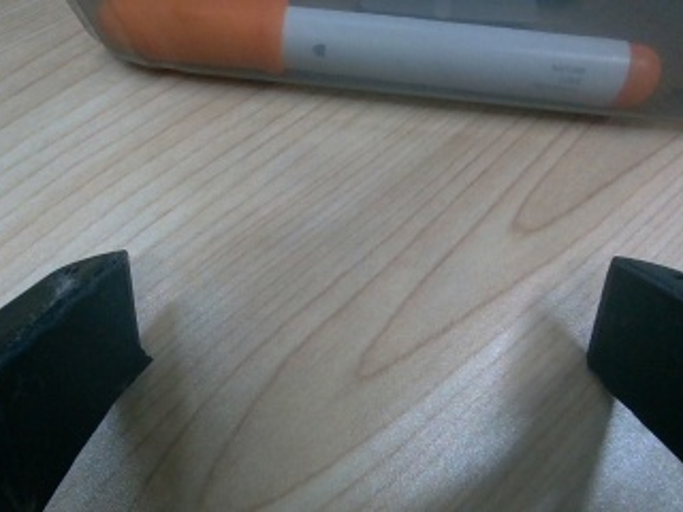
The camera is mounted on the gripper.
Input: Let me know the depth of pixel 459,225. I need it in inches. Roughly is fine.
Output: 4 inches
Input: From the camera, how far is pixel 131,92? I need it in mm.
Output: 124 millimetres
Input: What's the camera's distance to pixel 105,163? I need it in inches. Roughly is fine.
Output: 4 inches
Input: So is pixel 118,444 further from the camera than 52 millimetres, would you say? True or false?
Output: true
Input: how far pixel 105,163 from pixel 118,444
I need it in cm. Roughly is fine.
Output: 7 centimetres
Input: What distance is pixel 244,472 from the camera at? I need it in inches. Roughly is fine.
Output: 3 inches
